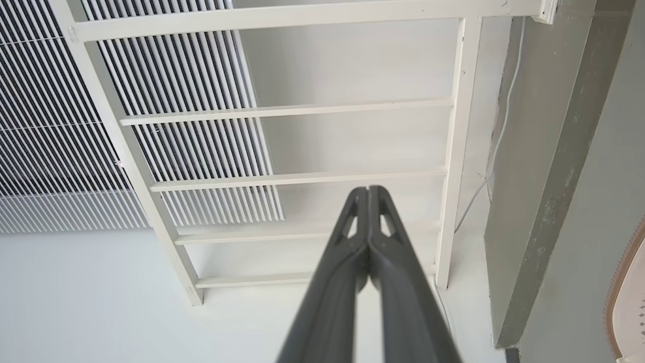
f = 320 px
[request] In this photo, does the point at (602, 342) lie less than 110 cm from the point the shot was taken from?
(A) Yes
(B) No
[reply] A
[request] The point at (92, 31) — depth?
(A) 72 cm
(B) 132 cm
[reply] A
[request] Distance, the point at (608, 151) to the point at (125, 289)?
(A) 91 cm
(B) 153 cm
[reply] B
[request] What depth would a depth sensor at the camera report for the point at (608, 151)?
(A) 56 cm
(B) 35 cm
[reply] A
[request] depth of the point at (125, 289)
(A) 125 cm
(B) 270 cm
[reply] A
[request] The point at (243, 296) — depth?
(A) 262 cm
(B) 117 cm
(C) 175 cm
[reply] B
